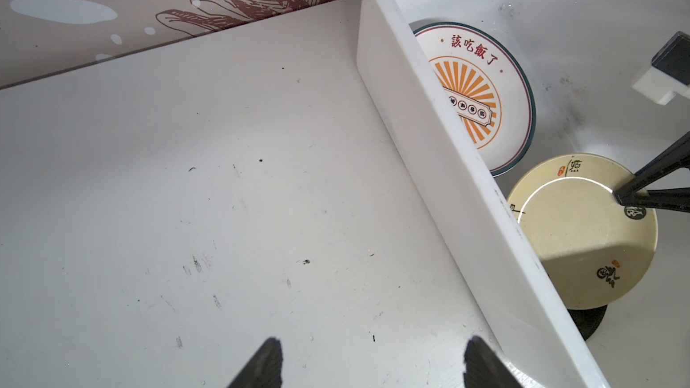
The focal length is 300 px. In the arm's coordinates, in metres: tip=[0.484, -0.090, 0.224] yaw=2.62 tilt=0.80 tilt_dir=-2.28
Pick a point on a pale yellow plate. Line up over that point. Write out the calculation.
Pale yellow plate: at (592, 239)
Where the gripper would land: (327, 306)
Offset right in the picture ≈ 0.276 m
Offset up in the picture ≈ 0.060 m
Picture right, in the arm's axes = (cos(yaw), sin(yaw)) = (cos(2.62), sin(2.62)) = (-0.867, 0.498)
Picture up, in the arm's axes = (-sin(yaw), cos(yaw)) = (-0.498, -0.867)
Move = offset right × picture right + offset up × picture up = 0.276 × (-0.867, 0.498) + 0.060 × (-0.498, -0.867) = (-0.269, 0.085) m
Target = tip + move = (0.484, -0.090) + (-0.269, 0.085) = (0.215, -0.005) m
Length of the move = √((-0.269)² + 0.085²) = 0.282 m
Lined up to begin with (within 0.02 m)? 0.282 ≥ 0.02, so no
